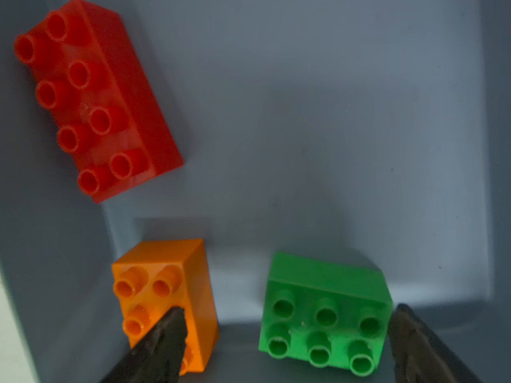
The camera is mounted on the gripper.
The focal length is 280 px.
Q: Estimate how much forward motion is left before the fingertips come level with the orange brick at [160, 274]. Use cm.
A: 1.6 cm forward.
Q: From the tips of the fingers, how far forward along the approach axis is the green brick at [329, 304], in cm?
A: The green brick at [329, 304]: 0.7 cm.
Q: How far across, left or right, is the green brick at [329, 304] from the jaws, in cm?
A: 1.4 cm right, more or less.
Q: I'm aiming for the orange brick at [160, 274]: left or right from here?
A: Left, that's it.
